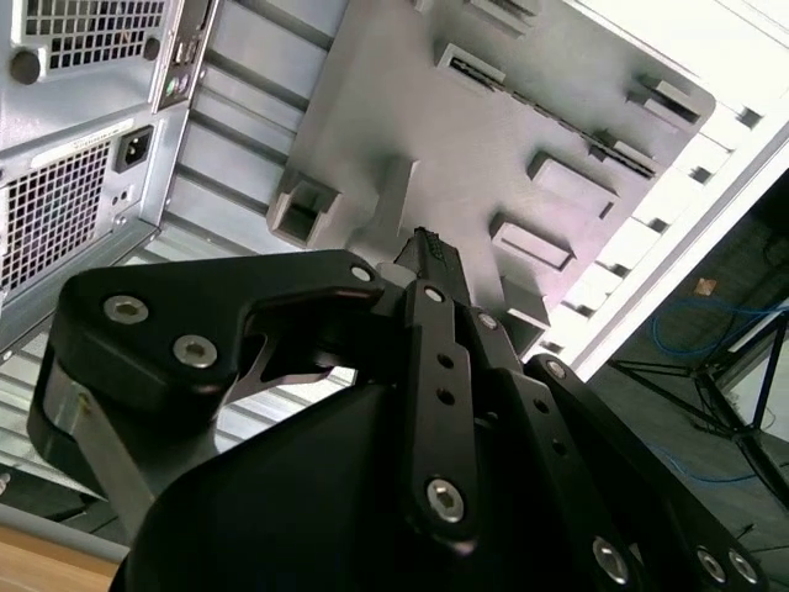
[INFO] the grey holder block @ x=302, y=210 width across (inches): 1.3
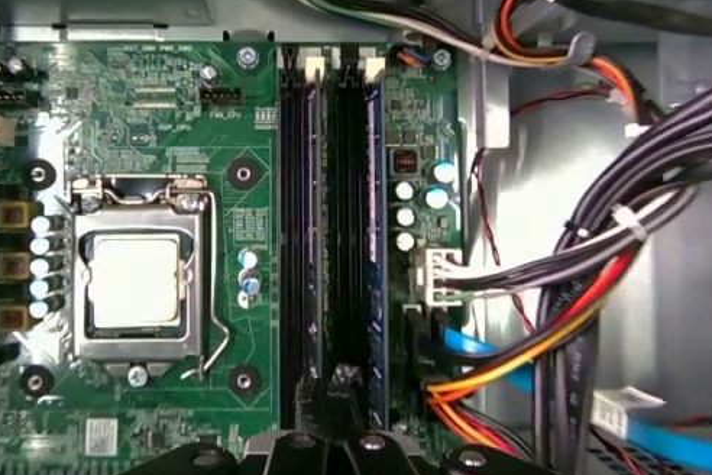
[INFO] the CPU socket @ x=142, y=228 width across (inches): 1.9
